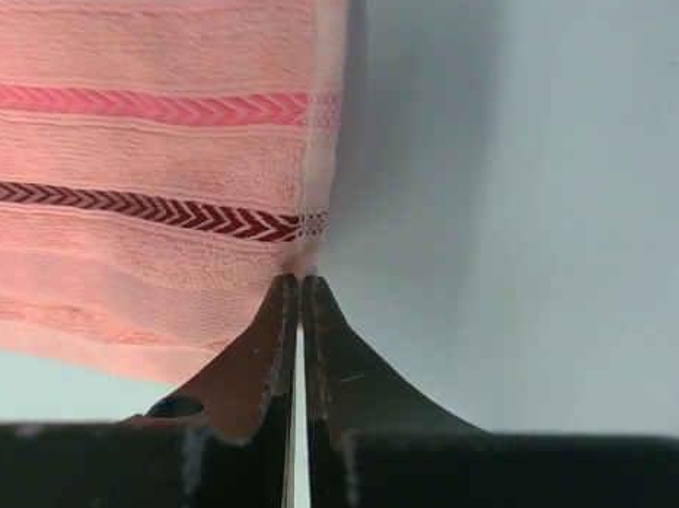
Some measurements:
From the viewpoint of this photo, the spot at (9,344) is 20.5 cm away.
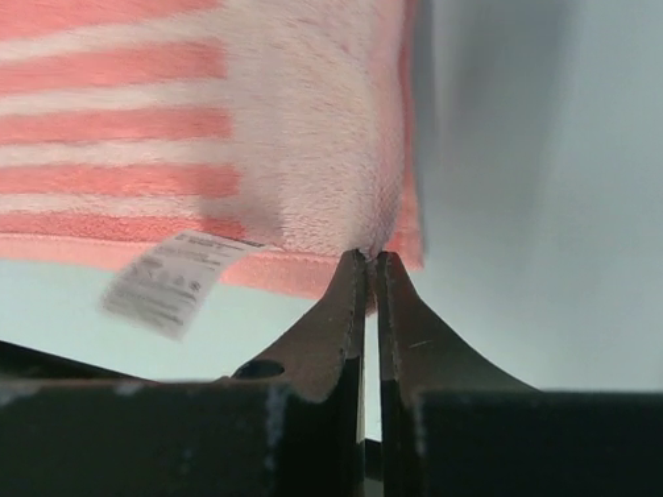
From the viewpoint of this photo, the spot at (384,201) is 15.9 cm away.
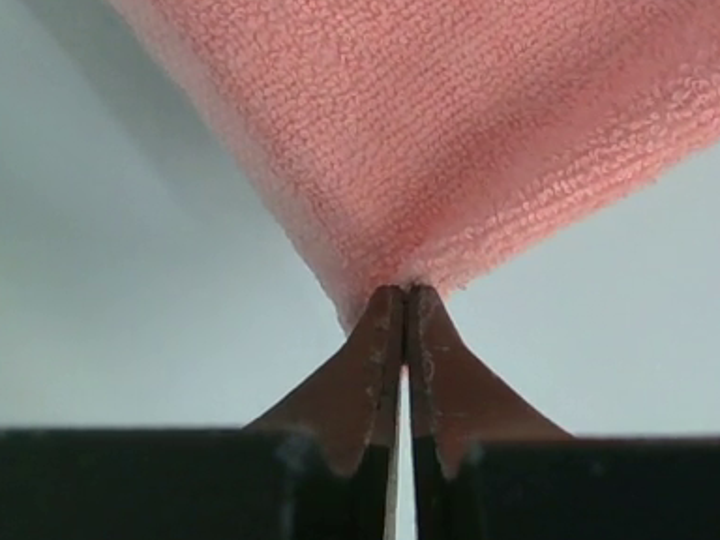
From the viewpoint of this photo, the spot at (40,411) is 22.4 cm away.
